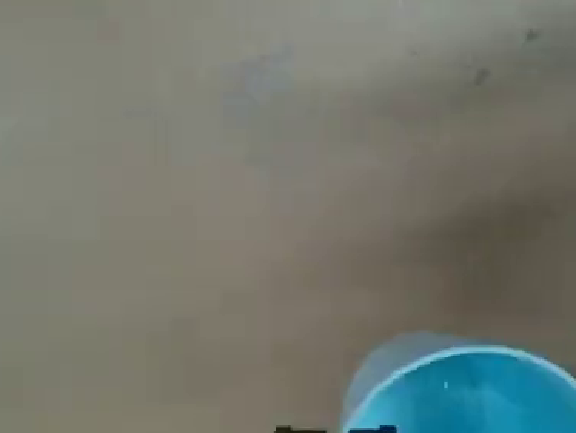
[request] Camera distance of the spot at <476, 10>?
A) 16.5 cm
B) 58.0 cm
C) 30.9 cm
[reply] C
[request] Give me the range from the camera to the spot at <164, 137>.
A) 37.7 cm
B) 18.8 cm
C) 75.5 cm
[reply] A
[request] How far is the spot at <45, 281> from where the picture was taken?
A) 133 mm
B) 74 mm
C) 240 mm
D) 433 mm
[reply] D
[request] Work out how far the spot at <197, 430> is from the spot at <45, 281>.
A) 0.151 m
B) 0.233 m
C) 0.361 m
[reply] A
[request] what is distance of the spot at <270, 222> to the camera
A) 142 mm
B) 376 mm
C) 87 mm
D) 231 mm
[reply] B
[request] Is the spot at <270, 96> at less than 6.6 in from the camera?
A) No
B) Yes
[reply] A
